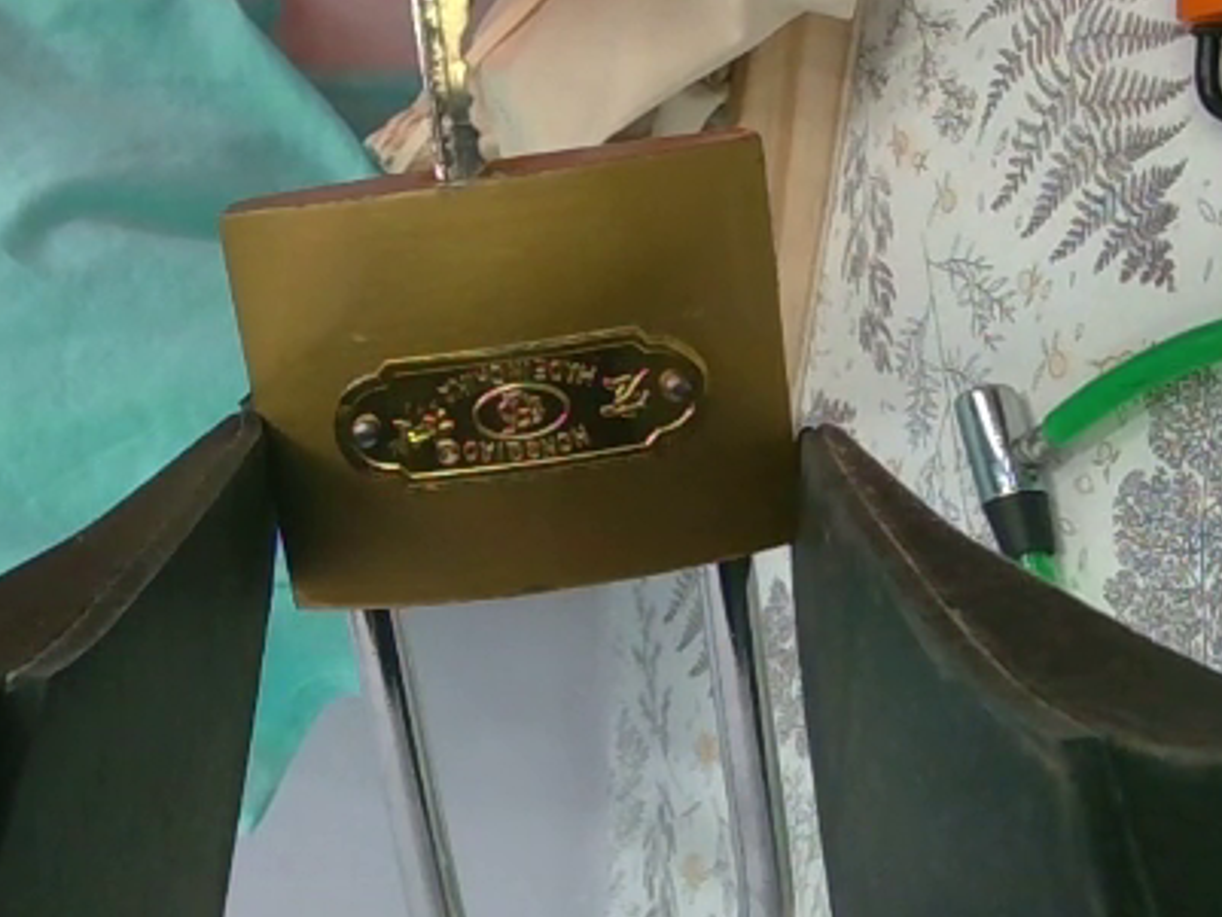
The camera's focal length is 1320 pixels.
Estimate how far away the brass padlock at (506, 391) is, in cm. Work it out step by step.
Physical span ≈ 5.4 cm
Edges: (265, 420), (780, 360)
Span in the image = √((780 - 265)² + (420 - 360)²) = 518 px
Distance from the camera = focal length × physical span / span in the image = 1320 × 5.4 / 518 = 13.8 cm
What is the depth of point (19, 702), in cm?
7.3
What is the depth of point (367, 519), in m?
0.138
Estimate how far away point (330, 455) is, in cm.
13.7
